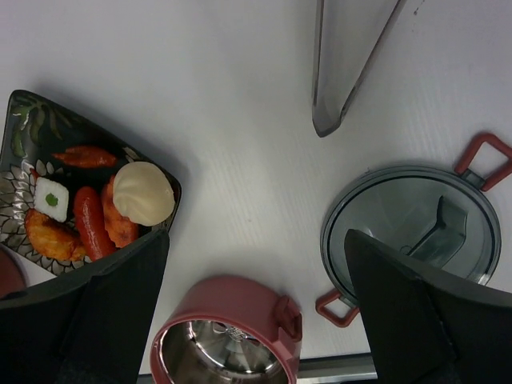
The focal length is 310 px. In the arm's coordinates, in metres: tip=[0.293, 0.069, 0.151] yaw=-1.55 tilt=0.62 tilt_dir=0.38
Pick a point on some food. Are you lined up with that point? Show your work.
Food: at (142, 191)
Going straight down, the gripper lands at: (296, 172)
Offset right in the image ≈ -0.120 m
Offset up in the image ≈ -0.010 m
Image right, in the arm's axes = (cos(yaw), sin(yaw)) = (cos(-1.55), sin(-1.55)) = (0.021, -1.000)
Image up, in the arm's axes = (-sin(yaw), cos(yaw)) = (1.000, 0.021)
Move = offset right · image right + offset up · image up = -0.120 · (0.021, -1.000) + (-0.010) · (1.000, 0.021) = (-0.013, 0.120) m
Goal = tip + move = (0.293, 0.069) + (-0.013, 0.120) = (0.280, 0.189) m
Distance to move = √((-0.013)² + 0.120²) = 0.121 m
Lined up (within 0.02 m)? 0.121 ≥ 0.02, so no
